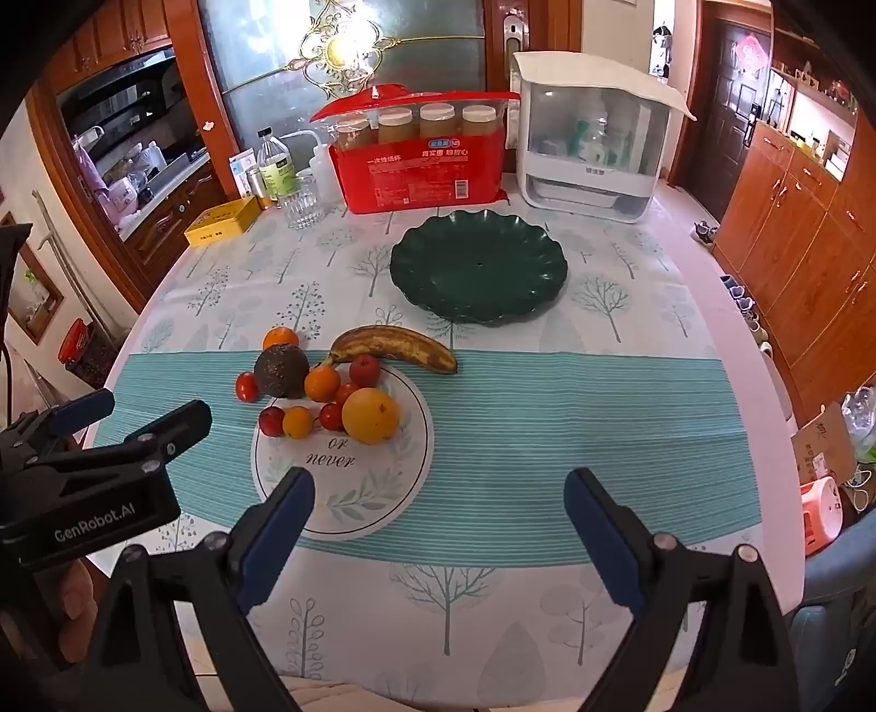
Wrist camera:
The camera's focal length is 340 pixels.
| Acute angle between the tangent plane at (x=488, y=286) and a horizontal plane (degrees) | 2 |
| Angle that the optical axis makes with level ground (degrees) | 54 |
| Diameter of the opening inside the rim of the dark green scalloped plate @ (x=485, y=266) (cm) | 22 |
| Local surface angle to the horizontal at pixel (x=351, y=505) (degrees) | 3 |
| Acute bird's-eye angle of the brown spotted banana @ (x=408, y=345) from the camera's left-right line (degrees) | 9 |
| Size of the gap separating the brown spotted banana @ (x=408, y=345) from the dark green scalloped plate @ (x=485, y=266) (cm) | 5 |
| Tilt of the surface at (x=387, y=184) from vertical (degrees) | 8 |
